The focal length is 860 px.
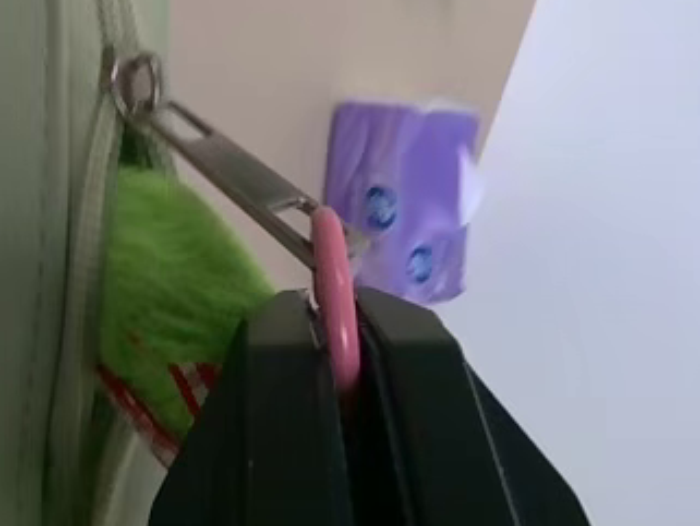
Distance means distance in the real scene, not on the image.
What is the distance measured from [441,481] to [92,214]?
5.4 centimetres

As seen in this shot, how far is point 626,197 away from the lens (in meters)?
0.623

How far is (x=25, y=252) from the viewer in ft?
0.340

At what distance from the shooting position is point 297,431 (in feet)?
0.226

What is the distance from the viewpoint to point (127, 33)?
10.5cm

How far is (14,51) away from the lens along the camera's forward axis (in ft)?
0.330

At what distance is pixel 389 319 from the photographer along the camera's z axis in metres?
0.087

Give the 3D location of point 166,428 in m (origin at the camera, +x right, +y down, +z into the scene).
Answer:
(-0.021, 0.019, 0.096)

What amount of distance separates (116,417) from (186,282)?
0.074 feet

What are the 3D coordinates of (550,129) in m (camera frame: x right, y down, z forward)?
(0.147, -0.099, 0.654)

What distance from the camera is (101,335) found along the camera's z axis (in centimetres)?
10.1

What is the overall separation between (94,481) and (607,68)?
2.024ft

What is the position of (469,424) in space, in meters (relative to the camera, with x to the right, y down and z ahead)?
(0.010, 0.013, 0.073)

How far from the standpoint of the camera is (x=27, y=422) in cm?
10.7

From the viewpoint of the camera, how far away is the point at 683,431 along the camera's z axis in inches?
22.24
